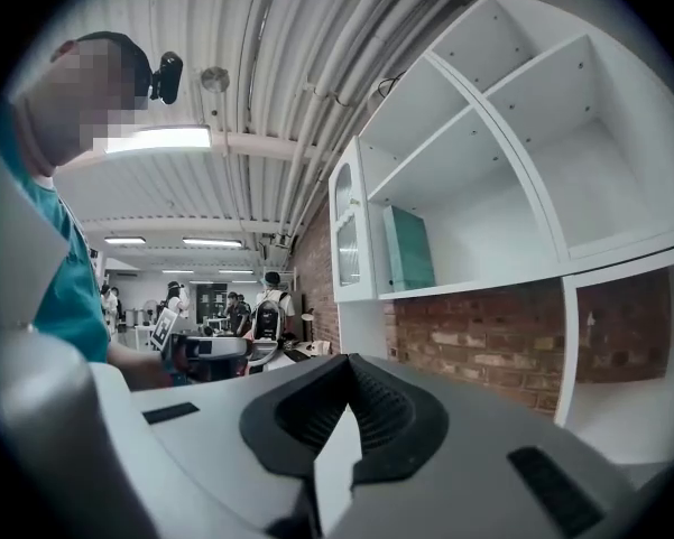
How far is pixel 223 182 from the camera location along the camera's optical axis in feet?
6.76

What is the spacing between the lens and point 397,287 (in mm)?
427

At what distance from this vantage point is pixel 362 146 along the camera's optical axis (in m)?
0.60

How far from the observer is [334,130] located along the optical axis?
111.6cm

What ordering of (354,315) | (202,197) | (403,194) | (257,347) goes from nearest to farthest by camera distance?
1. (403,194)
2. (354,315)
3. (257,347)
4. (202,197)

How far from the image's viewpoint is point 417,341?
2.214 ft

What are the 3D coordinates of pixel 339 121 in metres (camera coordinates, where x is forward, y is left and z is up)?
(1.038, -0.003, 1.104)

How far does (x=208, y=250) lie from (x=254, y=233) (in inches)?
46.68

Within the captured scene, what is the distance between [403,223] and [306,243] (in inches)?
98.60

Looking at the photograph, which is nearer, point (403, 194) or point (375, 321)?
point (403, 194)

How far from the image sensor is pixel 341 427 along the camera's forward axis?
525mm

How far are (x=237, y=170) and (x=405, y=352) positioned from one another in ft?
8.48

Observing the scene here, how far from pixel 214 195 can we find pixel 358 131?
93.99 inches

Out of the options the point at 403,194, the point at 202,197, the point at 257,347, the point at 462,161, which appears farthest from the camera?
the point at 202,197

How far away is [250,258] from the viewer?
12.362ft

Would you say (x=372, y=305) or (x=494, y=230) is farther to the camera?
(x=372, y=305)

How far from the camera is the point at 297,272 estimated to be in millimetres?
3419

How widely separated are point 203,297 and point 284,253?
7.665 ft

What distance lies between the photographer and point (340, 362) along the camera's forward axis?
0.10 metres

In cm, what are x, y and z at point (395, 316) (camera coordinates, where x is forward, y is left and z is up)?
(82.7, -29.9, -24.3)

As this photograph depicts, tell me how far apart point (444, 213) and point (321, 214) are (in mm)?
1838

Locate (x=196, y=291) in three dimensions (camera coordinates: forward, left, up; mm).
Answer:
(3574, 3492, -539)

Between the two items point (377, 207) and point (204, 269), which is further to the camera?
point (204, 269)
